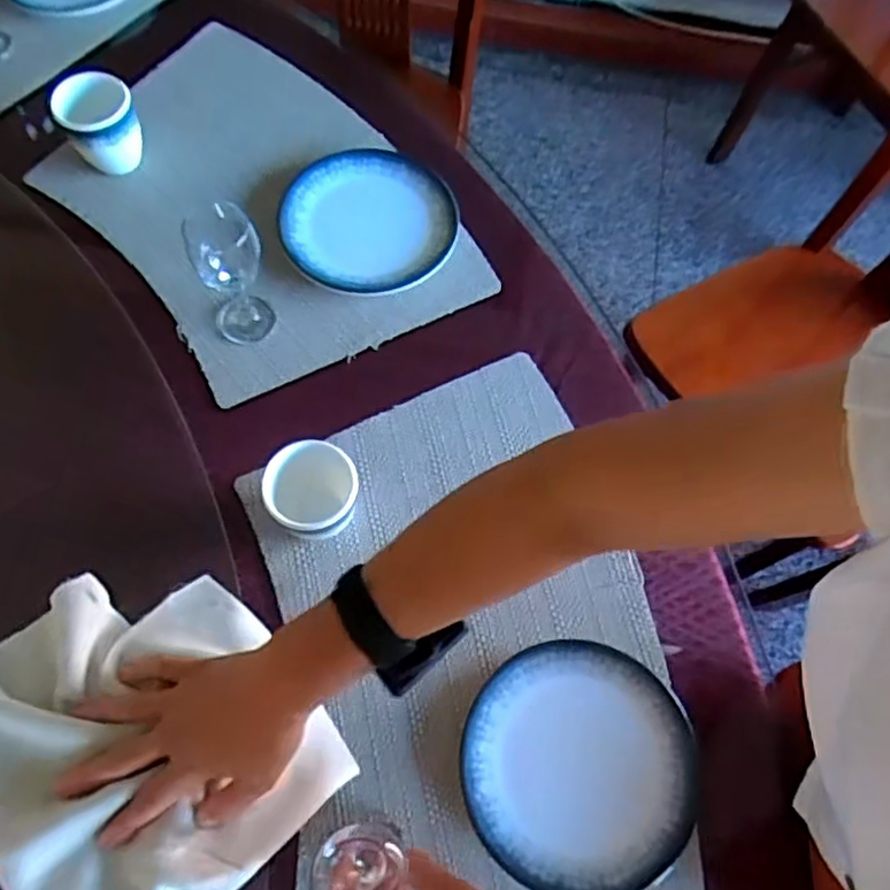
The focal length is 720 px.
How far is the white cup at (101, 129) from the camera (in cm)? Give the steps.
Opposite edges: (102, 71), (102, 173)
True size ≈ 10.1 cm
Size in the image = 173 - 71 = 102 px
Depth = focal length · true size / size in the image = 720 · 10.1 / 102 = 71.3 cm
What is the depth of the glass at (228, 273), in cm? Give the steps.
Opposite edges: (206, 204), (261, 341)
True size ≈ 12.9 cm
Size in the image = √((261 - 206)² + (341 - 204)²) = 148 px
Depth = focal length · true size / size in the image = 720 · 12.9 / 148 = 62.8 cm
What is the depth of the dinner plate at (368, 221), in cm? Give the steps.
Opposite edges: (277, 220), (460, 219)
True size ≈ 18.5 cm
Size in the image = √((460 - 277)² + (220 - 219)²) = 183 px
Depth = focal length · true size / size in the image = 720 · 18.5 / 183 = 72.8 cm
